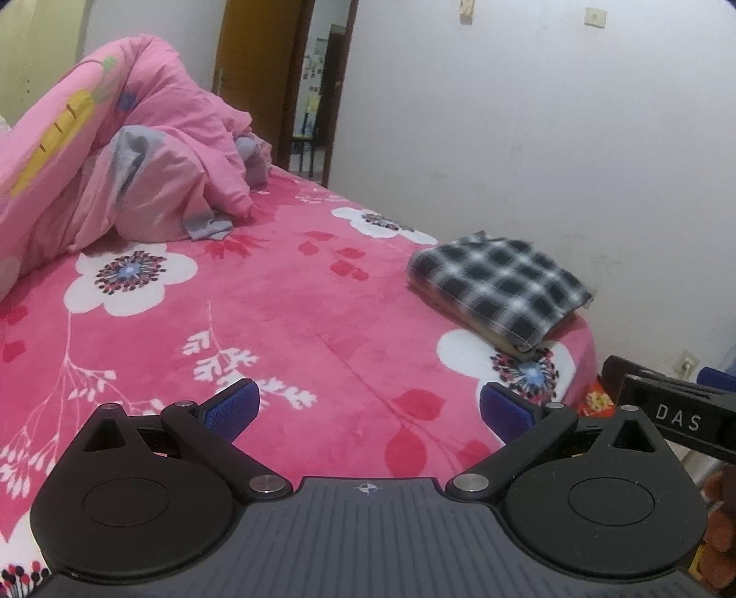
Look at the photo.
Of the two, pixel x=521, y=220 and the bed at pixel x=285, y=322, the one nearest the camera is the bed at pixel x=285, y=322.
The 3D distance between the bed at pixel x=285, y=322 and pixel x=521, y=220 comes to 1.16 meters.
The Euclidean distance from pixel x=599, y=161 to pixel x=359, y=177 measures 1.32 meters.
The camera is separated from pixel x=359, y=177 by 1.92 meters.
